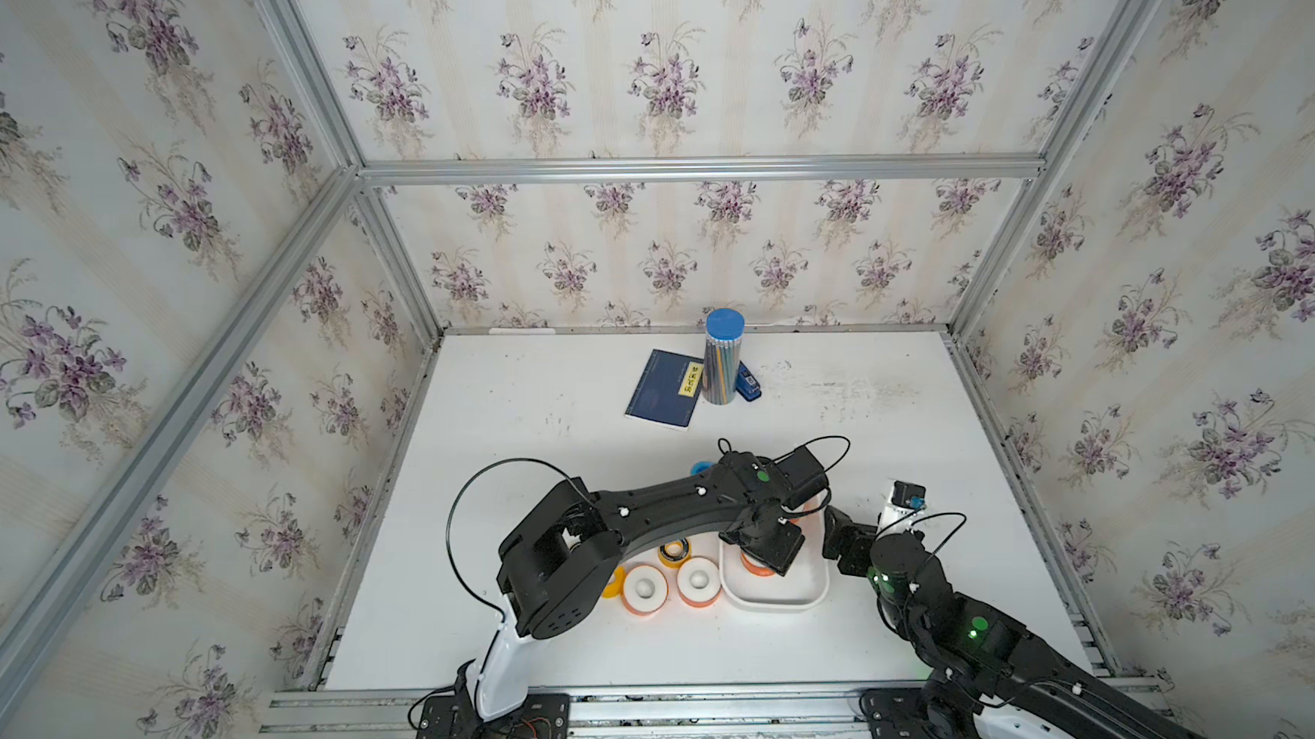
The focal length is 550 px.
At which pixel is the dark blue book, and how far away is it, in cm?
(666, 393), 111.2 cm
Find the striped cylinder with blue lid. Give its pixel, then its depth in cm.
(722, 359), 100.3 cm
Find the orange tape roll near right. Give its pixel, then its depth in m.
(699, 576), 0.874 m
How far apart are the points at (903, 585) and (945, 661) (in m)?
0.08
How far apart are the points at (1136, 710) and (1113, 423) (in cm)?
52.7
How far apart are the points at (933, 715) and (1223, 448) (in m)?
0.51
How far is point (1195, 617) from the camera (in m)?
0.74
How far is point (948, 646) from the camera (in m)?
0.58
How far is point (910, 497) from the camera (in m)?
0.69
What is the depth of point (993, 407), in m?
1.16
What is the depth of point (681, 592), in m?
0.85
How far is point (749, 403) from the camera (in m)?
1.10
